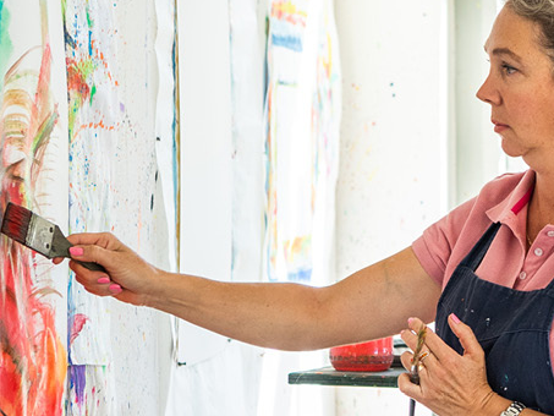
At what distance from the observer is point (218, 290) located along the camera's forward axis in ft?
5.40

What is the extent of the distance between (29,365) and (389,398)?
6.54ft

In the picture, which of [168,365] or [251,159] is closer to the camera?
[168,365]

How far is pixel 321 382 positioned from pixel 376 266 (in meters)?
0.47

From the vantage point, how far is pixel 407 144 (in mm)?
3234

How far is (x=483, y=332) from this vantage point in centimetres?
152

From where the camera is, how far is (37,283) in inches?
56.5

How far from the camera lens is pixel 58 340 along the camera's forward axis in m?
1.50

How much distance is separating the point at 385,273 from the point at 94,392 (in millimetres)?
477

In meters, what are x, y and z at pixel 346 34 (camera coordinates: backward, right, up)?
(-3.28, 0.21, 0.52)

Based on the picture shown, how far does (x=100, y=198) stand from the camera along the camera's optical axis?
1.67 meters

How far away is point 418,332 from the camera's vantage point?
1450 millimetres

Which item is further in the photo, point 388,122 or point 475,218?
point 388,122

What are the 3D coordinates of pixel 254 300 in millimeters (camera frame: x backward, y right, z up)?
(-1691, -33, -141)

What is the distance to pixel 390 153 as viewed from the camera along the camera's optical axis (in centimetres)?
325

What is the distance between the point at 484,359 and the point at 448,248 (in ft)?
0.87

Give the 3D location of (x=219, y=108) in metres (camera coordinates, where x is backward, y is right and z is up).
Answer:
(-2.15, -0.11, 0.19)

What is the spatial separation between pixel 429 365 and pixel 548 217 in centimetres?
31

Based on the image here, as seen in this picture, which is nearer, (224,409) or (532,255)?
(532,255)

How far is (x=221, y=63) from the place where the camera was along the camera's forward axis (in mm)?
2164

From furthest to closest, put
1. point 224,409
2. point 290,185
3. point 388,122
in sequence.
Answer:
point 388,122, point 290,185, point 224,409

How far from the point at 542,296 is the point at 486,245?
0.19 m

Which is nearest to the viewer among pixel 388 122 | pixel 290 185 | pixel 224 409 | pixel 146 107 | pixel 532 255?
pixel 532 255
